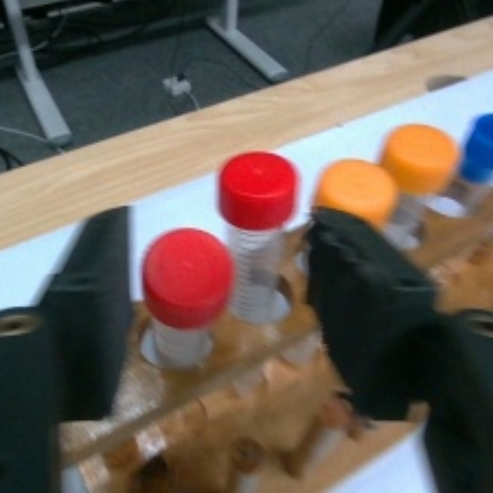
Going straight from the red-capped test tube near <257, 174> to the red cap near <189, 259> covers 3 centimetres.
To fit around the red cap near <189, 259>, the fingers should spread 2 centimetres.
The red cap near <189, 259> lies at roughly 10 centimetres from the camera.
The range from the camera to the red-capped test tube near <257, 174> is 12 centimetres.
